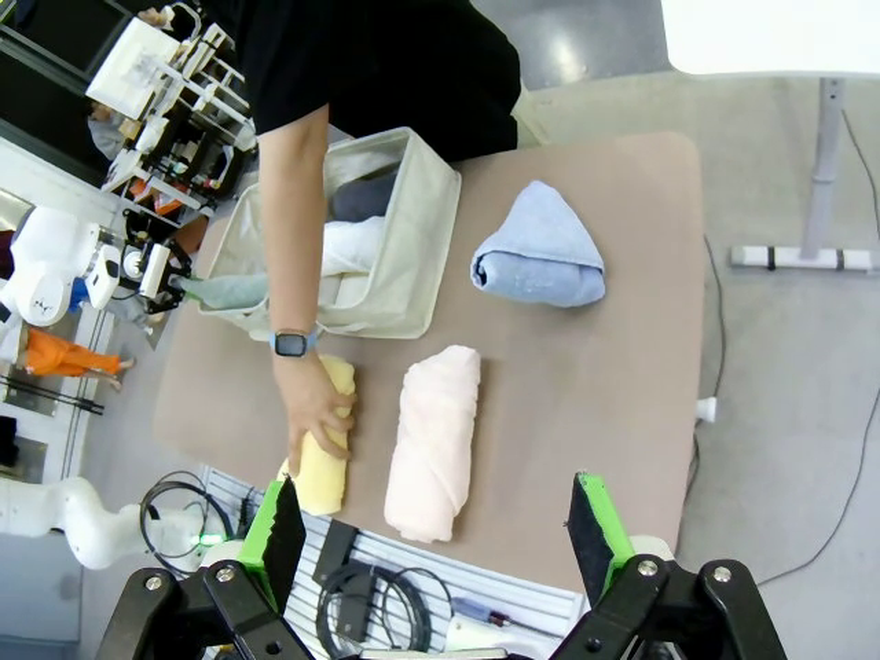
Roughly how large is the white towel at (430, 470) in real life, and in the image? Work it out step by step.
Actual size ≈ 23.7 cm
Endpoints: (420, 541), (448, 348)
Size in pixels = √((448 − 420)² + (541 − 348)²) = 195 px
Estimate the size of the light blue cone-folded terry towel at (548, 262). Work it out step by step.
Actual size ≈ 14.2 cm
Endpoints: (501, 227), (597, 300)
Size in pixels = √((597 − 501)² + (300 − 227)²) = 121 px
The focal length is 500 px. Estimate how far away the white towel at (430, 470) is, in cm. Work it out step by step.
Distance = focal length × actual size ÷ size in pixels = 500 × 23.7 ÷ 195 = 60.8 cm
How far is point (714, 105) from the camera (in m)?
1.49
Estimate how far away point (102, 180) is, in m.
3.78
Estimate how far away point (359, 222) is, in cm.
77.9
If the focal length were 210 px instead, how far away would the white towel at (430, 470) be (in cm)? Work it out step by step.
Distance = focal length × actual size ÷ size in pixels = 210 × 23.7 ÷ 195 = 25.5 cm
